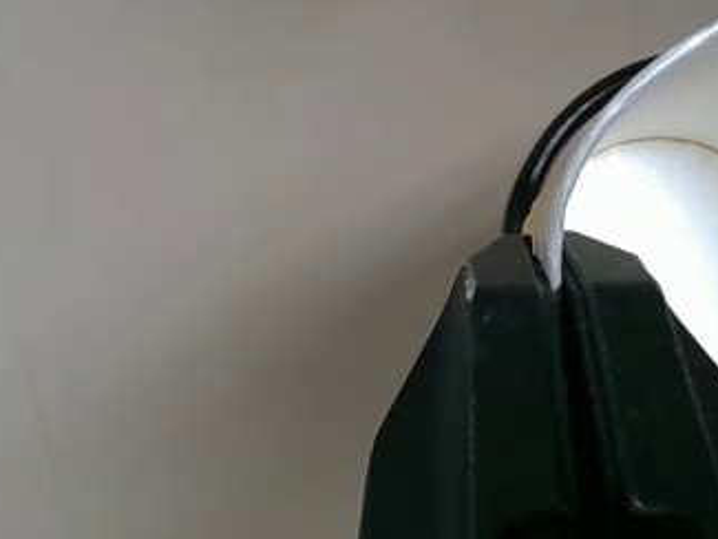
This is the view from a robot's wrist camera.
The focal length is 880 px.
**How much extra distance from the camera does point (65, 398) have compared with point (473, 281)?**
The difference in camera distance, point (65, 398) minus point (473, 281), is 29.6 cm.

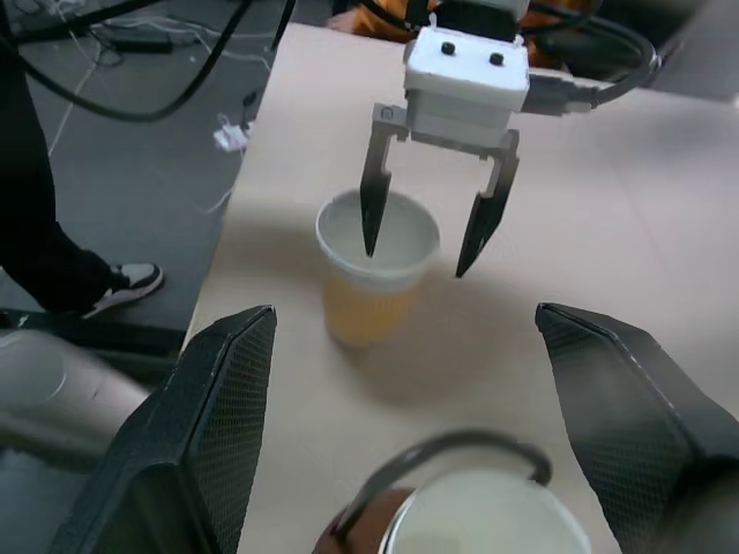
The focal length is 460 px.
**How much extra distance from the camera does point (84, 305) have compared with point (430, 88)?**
The difference in camera distance, point (84, 305) minus point (430, 88), is 97.9 cm.

